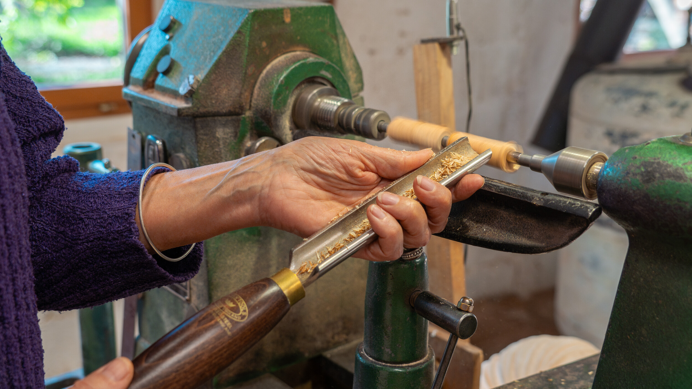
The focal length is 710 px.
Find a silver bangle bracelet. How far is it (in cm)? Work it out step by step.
Location: (142, 217)
Edges: (147, 168), (166, 260)
Apparent span = √((166 − 147)² + (260 − 168)²) = 94 px
True span ≈ 6.8 cm
Distance from the camera = focal length × true span / apparent span = 710 × 6.8 / 94 = 51.4 cm
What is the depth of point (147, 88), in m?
0.635
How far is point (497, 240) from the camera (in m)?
0.452
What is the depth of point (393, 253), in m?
0.449
